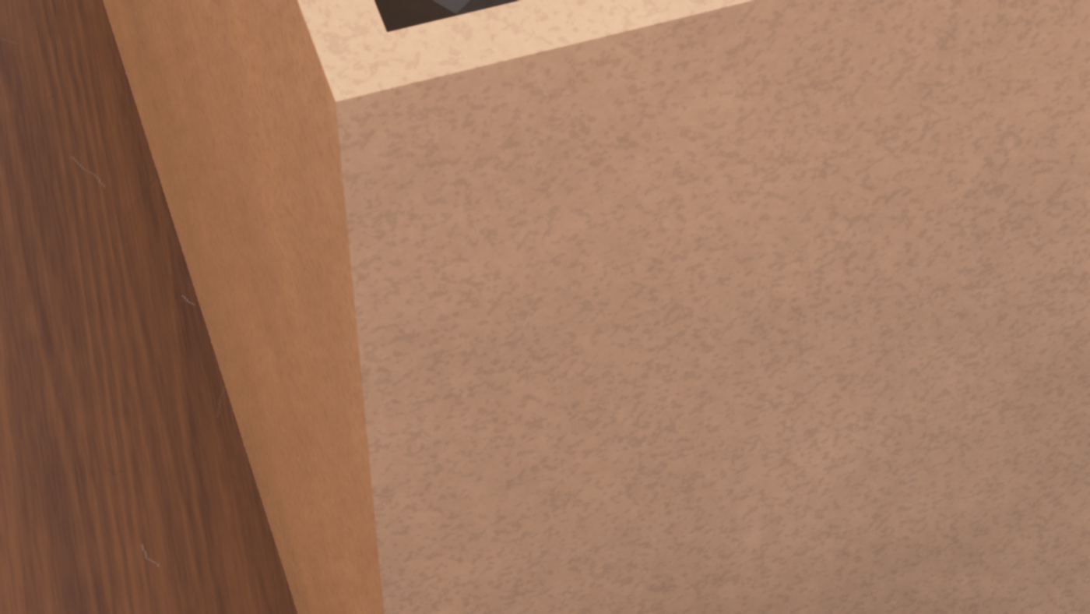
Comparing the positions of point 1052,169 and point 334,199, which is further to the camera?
point 1052,169

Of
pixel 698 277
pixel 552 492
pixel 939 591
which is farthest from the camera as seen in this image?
pixel 939 591

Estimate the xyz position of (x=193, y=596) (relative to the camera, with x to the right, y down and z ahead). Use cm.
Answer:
(-6.4, 5.3, 51.2)

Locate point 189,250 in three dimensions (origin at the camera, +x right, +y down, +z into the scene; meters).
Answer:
(-0.068, -0.011, 0.543)

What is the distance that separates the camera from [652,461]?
0.362 m

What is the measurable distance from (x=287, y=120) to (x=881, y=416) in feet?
0.297

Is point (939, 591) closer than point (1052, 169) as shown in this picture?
No

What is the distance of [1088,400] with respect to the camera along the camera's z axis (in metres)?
0.385

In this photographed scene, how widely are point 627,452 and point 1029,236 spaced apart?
5.7 cm

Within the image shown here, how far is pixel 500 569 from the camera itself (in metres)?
0.370

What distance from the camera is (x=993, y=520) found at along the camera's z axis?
40.2 cm

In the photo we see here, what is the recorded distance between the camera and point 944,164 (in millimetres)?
332

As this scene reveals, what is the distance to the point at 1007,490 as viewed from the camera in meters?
0.396

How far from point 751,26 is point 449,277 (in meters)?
0.046

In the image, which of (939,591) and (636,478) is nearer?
(636,478)

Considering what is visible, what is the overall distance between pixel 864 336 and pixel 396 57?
0.088m

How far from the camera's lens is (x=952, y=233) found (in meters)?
0.344

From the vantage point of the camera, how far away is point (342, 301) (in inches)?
12.91

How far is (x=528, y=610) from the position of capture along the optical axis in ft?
1.247

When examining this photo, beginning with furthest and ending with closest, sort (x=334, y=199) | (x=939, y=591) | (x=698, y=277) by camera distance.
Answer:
1. (x=939, y=591)
2. (x=698, y=277)
3. (x=334, y=199)

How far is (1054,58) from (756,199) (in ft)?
0.123

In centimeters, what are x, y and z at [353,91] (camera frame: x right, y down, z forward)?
(-2.0, -2.2, 29.1)
